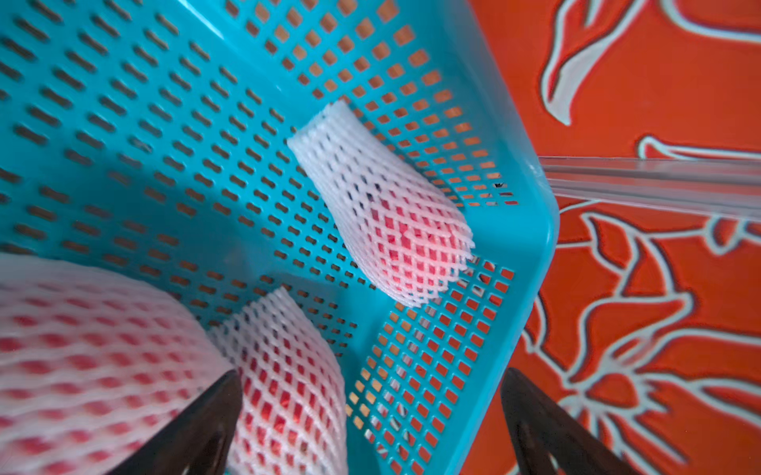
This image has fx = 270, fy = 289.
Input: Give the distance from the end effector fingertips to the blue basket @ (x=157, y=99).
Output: 160mm
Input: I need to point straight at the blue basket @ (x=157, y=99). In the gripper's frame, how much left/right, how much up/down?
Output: left by 109mm and up by 83mm
